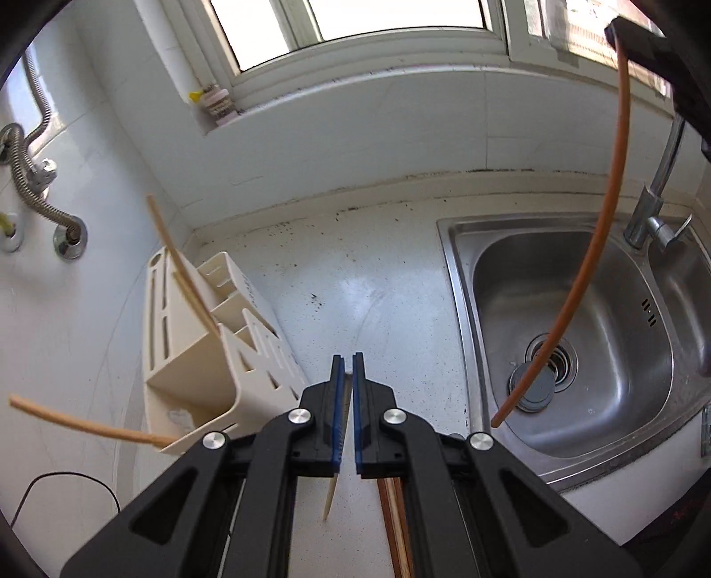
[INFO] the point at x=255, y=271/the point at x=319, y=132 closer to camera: the point at x=319, y=132
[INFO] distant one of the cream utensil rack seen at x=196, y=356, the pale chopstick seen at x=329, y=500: the pale chopstick
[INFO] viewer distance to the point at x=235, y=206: 469 millimeters
